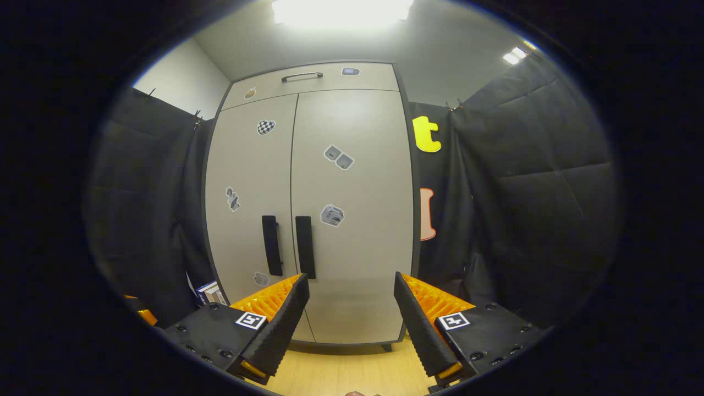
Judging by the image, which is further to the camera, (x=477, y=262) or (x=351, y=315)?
(x=477, y=262)

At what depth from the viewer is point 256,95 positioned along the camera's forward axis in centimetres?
33.8

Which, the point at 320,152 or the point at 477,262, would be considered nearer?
the point at 320,152

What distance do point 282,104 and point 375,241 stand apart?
41.6 centimetres

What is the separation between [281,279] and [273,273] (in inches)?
1.53

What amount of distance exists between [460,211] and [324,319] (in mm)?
899

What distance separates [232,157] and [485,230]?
1092mm

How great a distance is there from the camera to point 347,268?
338 mm

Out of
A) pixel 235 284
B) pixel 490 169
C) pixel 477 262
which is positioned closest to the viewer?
pixel 235 284

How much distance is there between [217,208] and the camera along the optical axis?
0.34 metres

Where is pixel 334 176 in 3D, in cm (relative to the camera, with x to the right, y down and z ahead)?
(-3.5, -5.8, 33.9)

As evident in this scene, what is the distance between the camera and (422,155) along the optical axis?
907 millimetres

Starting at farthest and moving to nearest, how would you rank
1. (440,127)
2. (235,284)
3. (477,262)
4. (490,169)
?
(440,127) > (477,262) > (490,169) > (235,284)

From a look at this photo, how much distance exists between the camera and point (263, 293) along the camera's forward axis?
0.323 feet

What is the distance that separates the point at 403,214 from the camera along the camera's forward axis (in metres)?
0.34

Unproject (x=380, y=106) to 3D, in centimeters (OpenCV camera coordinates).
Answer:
(6.2, -24.3, 34.0)

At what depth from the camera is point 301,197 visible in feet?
1.11

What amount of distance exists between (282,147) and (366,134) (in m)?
0.18

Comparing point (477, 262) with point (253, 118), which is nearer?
point (253, 118)

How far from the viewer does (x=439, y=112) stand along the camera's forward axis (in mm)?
948

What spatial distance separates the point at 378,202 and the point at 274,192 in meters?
0.21

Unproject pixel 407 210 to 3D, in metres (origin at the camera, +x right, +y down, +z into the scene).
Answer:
(0.108, 0.020, 0.338)

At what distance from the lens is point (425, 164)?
0.90m
